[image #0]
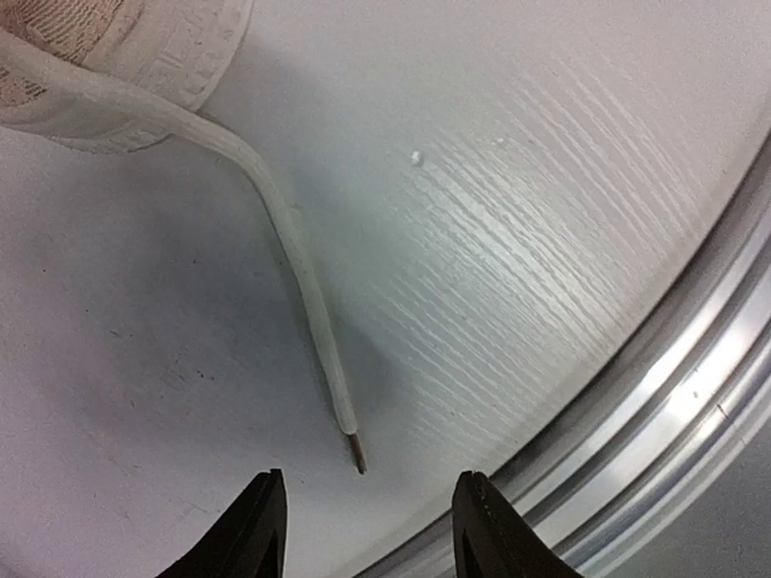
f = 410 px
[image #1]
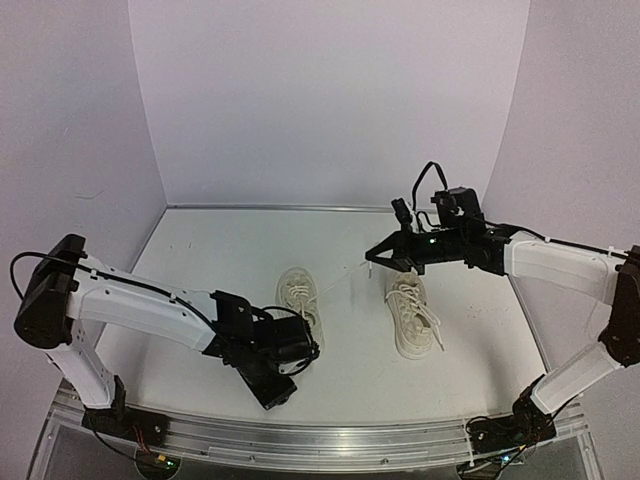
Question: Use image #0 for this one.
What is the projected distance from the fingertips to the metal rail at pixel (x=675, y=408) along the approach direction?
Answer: ~2.5cm

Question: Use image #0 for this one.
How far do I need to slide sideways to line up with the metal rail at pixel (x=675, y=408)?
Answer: right by 11.0cm

